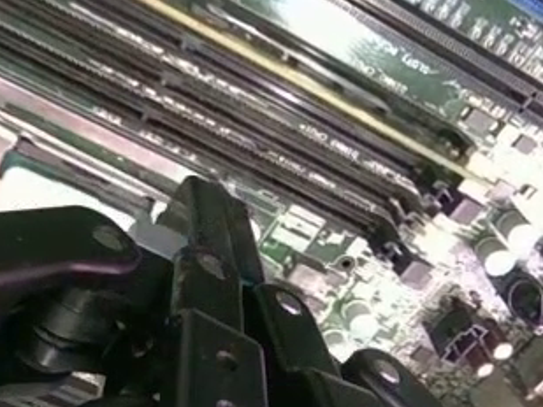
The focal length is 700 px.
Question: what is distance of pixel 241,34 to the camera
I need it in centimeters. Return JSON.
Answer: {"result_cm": 17.5}

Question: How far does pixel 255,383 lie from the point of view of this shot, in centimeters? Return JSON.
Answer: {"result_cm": 9.0}

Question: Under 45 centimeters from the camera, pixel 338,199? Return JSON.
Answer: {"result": true}

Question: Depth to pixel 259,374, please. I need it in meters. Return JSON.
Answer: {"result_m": 0.092}

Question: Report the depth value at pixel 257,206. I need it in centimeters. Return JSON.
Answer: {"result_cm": 19.8}

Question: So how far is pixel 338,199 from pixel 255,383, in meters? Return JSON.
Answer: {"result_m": 0.111}

